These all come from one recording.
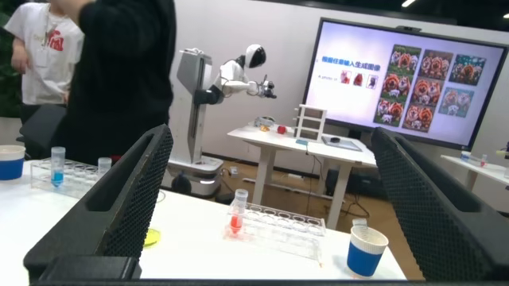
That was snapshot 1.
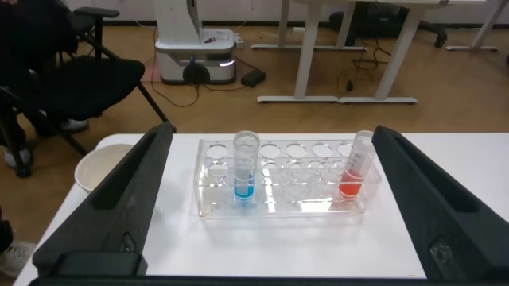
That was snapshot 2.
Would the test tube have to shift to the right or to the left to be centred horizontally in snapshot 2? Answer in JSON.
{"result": "left"}
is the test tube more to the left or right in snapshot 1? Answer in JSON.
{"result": "left"}
